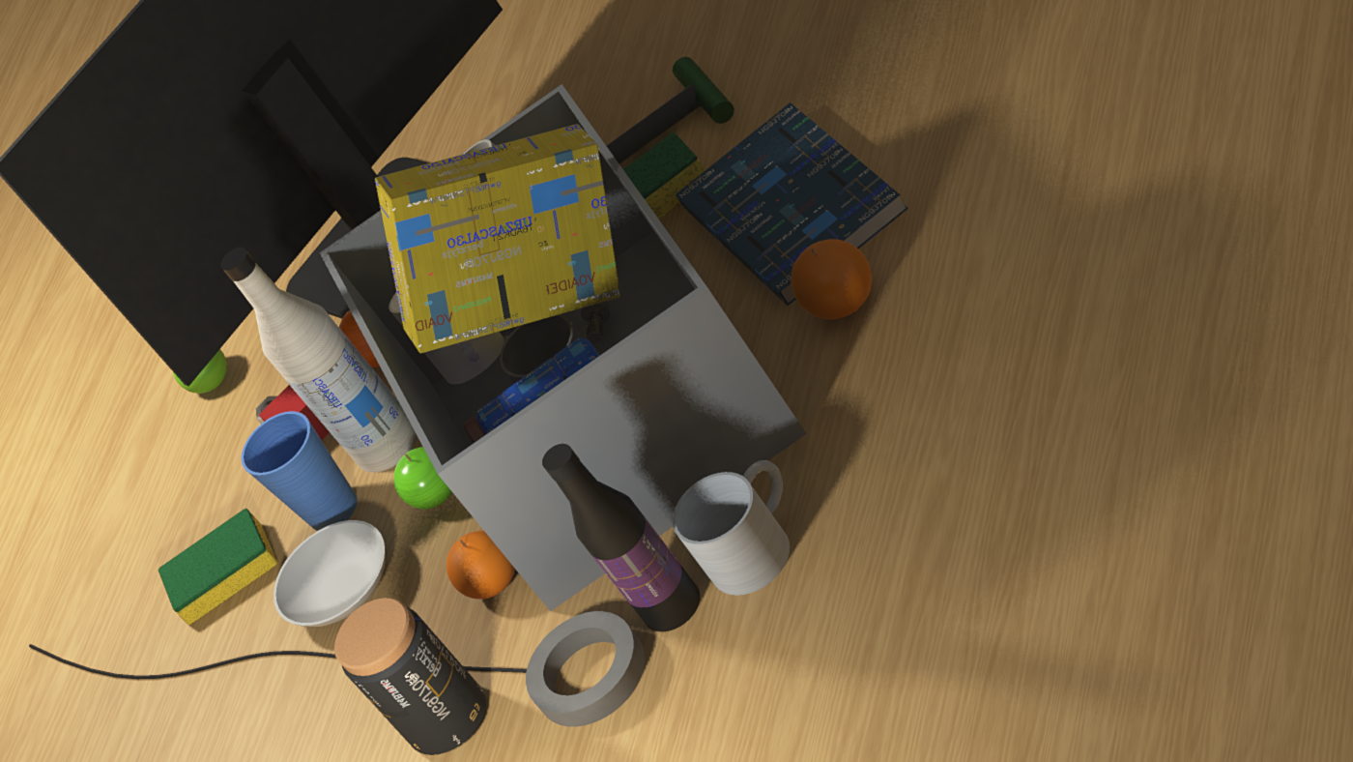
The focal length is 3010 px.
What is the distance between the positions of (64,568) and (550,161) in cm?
80.5

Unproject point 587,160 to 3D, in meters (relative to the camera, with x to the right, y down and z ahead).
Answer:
(-0.086, -0.211, 2.883)

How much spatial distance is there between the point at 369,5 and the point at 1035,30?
2.403 feet

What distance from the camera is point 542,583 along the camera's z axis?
9.440ft

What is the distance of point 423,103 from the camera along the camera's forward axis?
11.119 feet

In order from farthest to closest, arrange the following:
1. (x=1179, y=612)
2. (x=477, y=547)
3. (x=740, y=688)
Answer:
(x=477, y=547)
(x=740, y=688)
(x=1179, y=612)

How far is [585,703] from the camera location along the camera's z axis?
2.767 m

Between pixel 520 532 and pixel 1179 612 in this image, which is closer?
pixel 1179 612

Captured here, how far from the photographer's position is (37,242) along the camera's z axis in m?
3.735

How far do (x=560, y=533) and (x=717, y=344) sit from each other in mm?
238

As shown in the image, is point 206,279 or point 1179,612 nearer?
point 1179,612

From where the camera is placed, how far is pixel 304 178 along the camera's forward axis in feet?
10.814

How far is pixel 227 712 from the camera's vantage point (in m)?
3.019

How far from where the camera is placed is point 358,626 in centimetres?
278.6

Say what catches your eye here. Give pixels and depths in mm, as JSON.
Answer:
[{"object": "box", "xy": [499, 237], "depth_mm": 2884}]

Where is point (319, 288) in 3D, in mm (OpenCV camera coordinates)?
(-401, -104, 3388)

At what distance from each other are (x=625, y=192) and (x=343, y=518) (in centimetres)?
44.9

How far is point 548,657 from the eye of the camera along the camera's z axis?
2.829m
